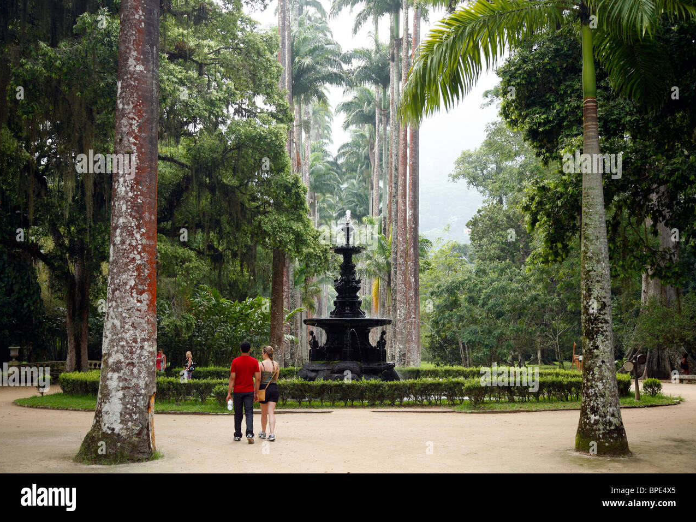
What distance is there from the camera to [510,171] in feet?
124

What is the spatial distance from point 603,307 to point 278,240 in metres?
12.1

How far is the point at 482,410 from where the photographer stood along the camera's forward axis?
46.1ft

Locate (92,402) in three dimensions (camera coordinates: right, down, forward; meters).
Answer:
(-7.04, 3.90, 15.97)

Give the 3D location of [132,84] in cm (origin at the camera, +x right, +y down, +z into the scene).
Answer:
(-318, -260, 856)

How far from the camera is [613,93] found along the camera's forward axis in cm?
1161

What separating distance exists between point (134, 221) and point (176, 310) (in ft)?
49.0

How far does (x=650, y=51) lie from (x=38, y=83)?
486 inches

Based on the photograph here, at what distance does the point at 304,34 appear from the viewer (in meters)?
36.2

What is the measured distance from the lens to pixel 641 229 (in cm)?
2674

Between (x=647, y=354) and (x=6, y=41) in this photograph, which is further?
(x=647, y=354)

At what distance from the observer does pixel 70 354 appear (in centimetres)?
2115

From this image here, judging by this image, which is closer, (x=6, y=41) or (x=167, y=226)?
(x=6, y=41)

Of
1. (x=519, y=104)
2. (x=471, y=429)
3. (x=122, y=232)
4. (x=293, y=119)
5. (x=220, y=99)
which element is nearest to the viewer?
(x=122, y=232)

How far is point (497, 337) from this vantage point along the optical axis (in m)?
30.2

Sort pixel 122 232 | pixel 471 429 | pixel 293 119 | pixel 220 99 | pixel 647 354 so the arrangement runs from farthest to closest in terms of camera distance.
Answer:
pixel 647 354
pixel 293 119
pixel 220 99
pixel 471 429
pixel 122 232

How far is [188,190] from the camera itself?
19831 mm

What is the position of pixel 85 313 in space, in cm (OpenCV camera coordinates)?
(-922, 183, 2036)

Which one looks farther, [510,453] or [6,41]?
[6,41]

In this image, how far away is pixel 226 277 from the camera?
27096mm

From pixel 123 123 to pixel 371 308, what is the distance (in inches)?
1547
